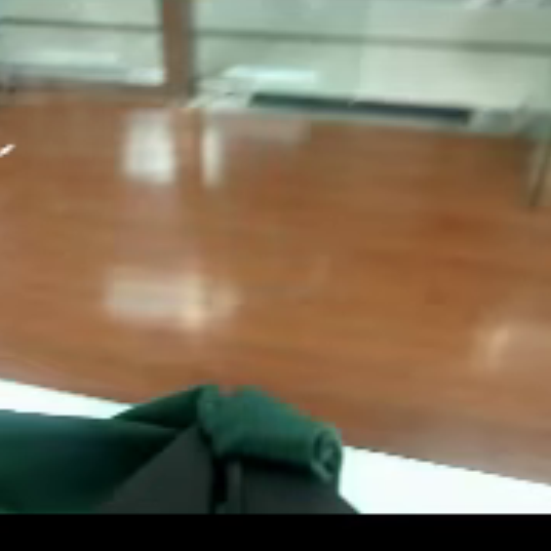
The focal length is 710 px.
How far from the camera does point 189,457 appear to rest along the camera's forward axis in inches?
6.21

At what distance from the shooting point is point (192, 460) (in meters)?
0.156

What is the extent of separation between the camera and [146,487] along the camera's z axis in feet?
0.456

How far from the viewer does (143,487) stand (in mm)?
139

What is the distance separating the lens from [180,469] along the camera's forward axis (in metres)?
0.150
